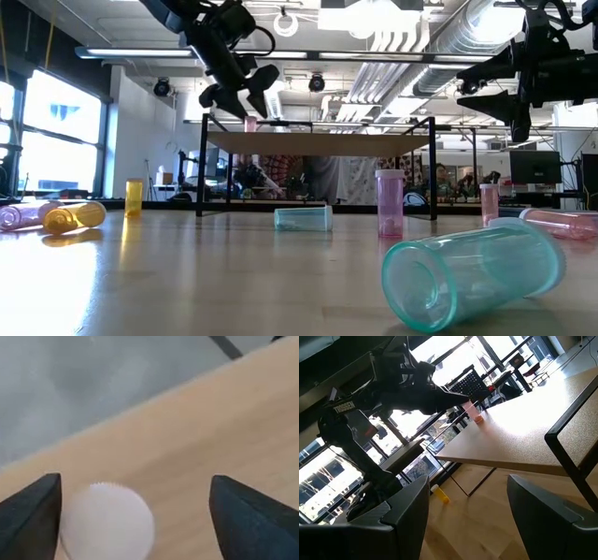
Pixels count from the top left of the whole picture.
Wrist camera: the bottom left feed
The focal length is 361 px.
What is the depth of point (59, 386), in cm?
141.1
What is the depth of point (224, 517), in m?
0.10
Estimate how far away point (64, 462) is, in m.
0.18
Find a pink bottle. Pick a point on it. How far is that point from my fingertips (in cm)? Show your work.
Where the fingertips would meet: pixel (143, 492), depth ≈ 11.0 cm
Pink bottle: pixel (106, 538), depth ≈ 9.7 cm
Ahead = object depth - fingertip depth = 9.7 - 11.0 = -1.3 cm
Right of the fingertips ≈ -1.1 cm
Down from the fingertips ≈ 1.0 cm
Total distance = √(ahead² + right² + down²) = √((-1.3)² + (-1.1)² + 1.0²) = 2.0 cm
